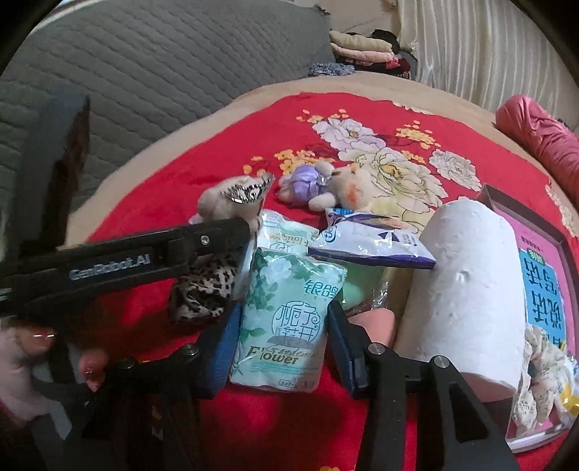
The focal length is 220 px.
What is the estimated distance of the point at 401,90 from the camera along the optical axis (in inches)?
28.63

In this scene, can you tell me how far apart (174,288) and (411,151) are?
40.7cm

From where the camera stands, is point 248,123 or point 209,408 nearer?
point 209,408

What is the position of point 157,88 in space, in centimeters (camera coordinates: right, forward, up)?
(-34.9, 41.9, 43.4)

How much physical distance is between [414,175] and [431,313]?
0.834 feet

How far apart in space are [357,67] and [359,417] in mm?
1962

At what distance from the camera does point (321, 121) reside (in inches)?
16.01

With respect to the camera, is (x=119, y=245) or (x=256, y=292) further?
(x=256, y=292)

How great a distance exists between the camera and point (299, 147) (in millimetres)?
326

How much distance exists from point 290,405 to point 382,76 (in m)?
1.61

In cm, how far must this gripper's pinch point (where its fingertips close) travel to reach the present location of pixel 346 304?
3.9

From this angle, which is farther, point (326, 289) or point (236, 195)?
point (236, 195)

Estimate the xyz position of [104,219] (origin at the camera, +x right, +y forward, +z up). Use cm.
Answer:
(-27.9, 25.8, 4.4)

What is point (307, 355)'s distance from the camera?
4.20 inches

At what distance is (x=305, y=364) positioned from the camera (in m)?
0.11

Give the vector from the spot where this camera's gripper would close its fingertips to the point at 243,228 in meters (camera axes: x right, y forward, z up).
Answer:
(-0.027, 0.006, 0.048)

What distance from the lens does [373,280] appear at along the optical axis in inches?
5.50

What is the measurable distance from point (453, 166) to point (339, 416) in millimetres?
408

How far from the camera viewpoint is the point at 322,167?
23.2cm

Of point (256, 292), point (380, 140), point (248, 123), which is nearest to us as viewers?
point (256, 292)

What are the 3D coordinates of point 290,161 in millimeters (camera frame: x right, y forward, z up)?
(7, 294, 120)

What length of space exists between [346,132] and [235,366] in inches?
16.31

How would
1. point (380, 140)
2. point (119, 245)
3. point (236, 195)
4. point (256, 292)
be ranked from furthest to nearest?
1. point (380, 140)
2. point (236, 195)
3. point (256, 292)
4. point (119, 245)

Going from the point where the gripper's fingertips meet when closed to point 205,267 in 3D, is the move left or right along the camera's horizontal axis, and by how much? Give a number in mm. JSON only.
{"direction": "left", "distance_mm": 56}

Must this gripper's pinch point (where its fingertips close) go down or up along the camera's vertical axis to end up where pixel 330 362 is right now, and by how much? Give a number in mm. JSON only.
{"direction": "down", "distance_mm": 39}

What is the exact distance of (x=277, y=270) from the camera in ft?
0.36

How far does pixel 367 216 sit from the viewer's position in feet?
0.60
